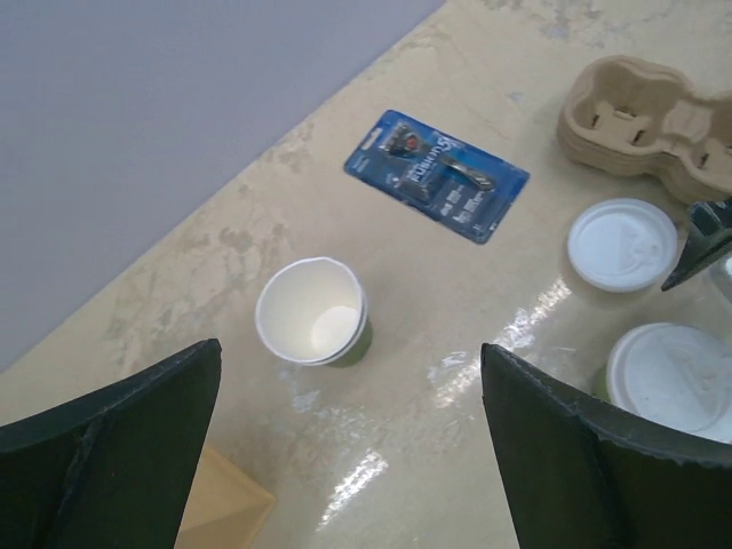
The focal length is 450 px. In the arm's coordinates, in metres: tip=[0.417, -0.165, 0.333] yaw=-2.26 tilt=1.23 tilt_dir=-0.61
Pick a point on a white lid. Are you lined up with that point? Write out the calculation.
White lid: at (621, 246)
Where the gripper would land if it went straight down: (434, 420)
Offset right in the image ~ 0.194 m
Offset up in the image ~ 0.158 m
Image right, in the arm's axes = (cos(yaw), sin(yaw)) = (cos(-2.26), sin(-2.26)) = (-0.636, -0.772)
Image up, in the arm's axes = (-sin(yaw), cos(yaw)) = (0.772, -0.636)
Move = offset right * image right + offset up * image up = 0.194 * (-0.636, -0.772) + 0.158 * (0.772, -0.636) = (-0.001, -0.250) m
Target = tip + move = (0.417, -0.165) + (-0.001, -0.250) = (0.416, -0.415) m
Length of the move = sqrt((-0.001)**2 + (-0.250)**2) = 0.250 m
Lined up (within 0.02 m)? 0.250 >= 0.02, so no
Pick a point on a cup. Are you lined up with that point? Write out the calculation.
Cup: at (311, 317)
Where the gripper would land if it went straight down: (434, 420)
Offset right in the image ~ -0.115 m
Offset up in the image ~ 0.099 m
Image right, in the arm's axes = (cos(yaw), sin(yaw)) = (cos(-2.26), sin(-2.26)) = (-0.636, -0.772)
Image up, in the arm's axes = (-sin(yaw), cos(yaw)) = (0.772, -0.636)
Move = offset right * image right + offset up * image up = -0.115 * (-0.636, -0.772) + 0.099 * (0.772, -0.636) = (0.150, 0.026) m
Target = tip + move = (0.417, -0.165) + (0.150, 0.026) = (0.567, -0.139) m
Length of the move = sqrt(0.150**2 + 0.026**2) = 0.152 m
Lined up (within 0.02 m)? 0.152 >= 0.02, so no
